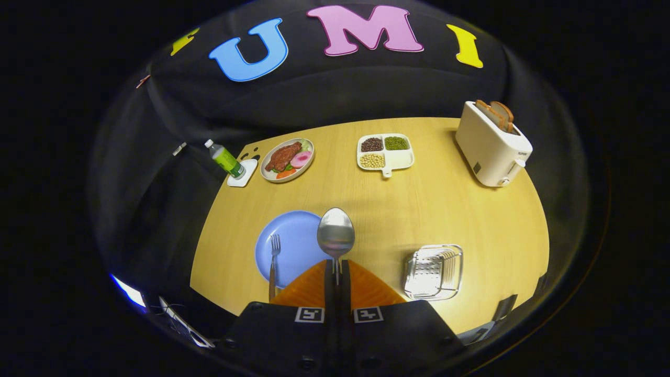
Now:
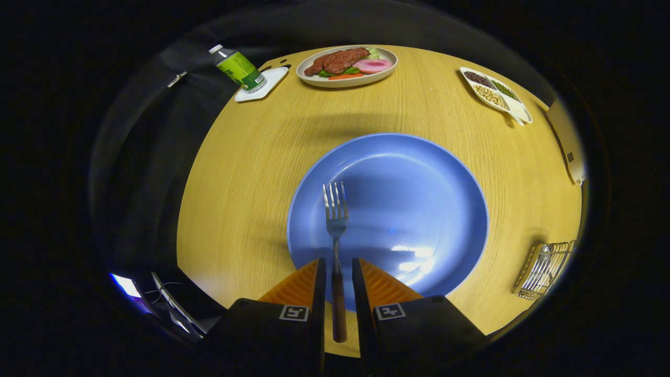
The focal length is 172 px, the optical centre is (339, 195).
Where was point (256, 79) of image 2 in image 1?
[239, 171]
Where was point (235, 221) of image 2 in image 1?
[233, 256]
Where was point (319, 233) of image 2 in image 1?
[268, 258]
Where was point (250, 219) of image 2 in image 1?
[241, 255]
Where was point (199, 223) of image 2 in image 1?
[210, 259]
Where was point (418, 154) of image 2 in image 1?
[308, 219]
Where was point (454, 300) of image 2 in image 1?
hidden
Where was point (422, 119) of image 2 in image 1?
[319, 197]
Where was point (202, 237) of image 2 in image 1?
[212, 267]
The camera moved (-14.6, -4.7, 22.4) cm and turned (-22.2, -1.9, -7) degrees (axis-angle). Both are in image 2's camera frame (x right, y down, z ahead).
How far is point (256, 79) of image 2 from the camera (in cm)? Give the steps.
Same point in image 1: (239, 171)
Lens distortion: too large to triangulate
Depth ~ 27.9 cm
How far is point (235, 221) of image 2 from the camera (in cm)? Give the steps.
Same point in image 1: (233, 256)
Lens distortion: too large to triangulate
Depth ~ 23.1 cm
